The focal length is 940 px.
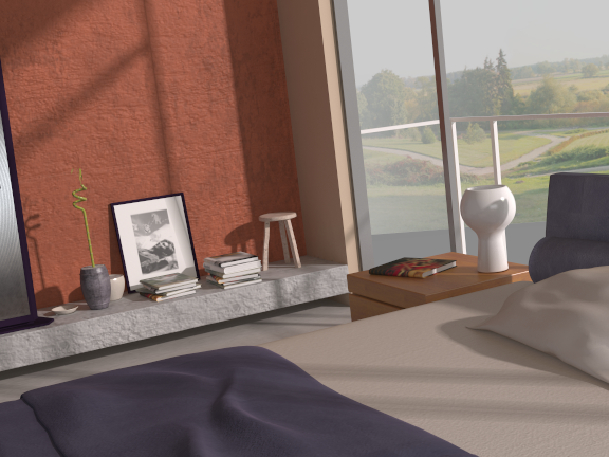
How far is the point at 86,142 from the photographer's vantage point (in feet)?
18.6

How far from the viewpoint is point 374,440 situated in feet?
6.77

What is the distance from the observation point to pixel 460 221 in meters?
6.18

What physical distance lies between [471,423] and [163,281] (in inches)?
141

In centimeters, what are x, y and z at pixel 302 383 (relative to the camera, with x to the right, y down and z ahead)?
(0, 43, 256)

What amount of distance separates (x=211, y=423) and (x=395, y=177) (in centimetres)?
2074

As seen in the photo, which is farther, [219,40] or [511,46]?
[511,46]

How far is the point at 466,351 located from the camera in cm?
271

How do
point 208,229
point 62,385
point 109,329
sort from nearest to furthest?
1. point 62,385
2. point 109,329
3. point 208,229

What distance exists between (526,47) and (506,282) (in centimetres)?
1893

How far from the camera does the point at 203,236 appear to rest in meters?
6.02

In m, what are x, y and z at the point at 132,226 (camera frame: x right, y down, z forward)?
(-1.04, -0.01, 5.78)

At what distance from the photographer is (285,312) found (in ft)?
19.5

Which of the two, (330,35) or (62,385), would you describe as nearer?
(62,385)

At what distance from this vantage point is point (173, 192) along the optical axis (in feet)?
19.4

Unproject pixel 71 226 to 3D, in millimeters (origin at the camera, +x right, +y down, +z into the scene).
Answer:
(-1382, -7, 5658)

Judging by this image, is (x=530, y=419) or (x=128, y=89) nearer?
(x=530, y=419)

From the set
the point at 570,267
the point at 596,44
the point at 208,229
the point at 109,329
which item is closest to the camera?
the point at 570,267

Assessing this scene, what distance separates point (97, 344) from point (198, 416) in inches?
118

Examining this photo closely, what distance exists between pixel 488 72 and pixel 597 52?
2491 mm

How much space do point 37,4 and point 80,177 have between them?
3.44 ft

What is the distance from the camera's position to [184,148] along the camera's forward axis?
5925 mm

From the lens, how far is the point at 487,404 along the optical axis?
7.41ft
